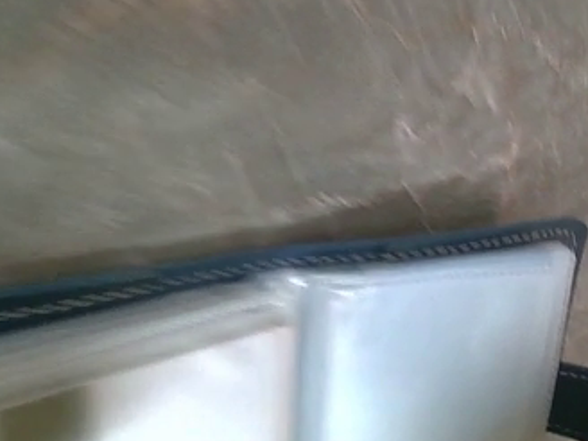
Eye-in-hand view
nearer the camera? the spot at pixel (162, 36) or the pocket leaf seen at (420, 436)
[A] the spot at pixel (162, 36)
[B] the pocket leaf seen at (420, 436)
A
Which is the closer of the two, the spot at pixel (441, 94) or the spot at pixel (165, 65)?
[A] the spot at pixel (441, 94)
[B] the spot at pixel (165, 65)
B
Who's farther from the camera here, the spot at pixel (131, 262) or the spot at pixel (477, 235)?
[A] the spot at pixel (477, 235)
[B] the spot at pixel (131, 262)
A
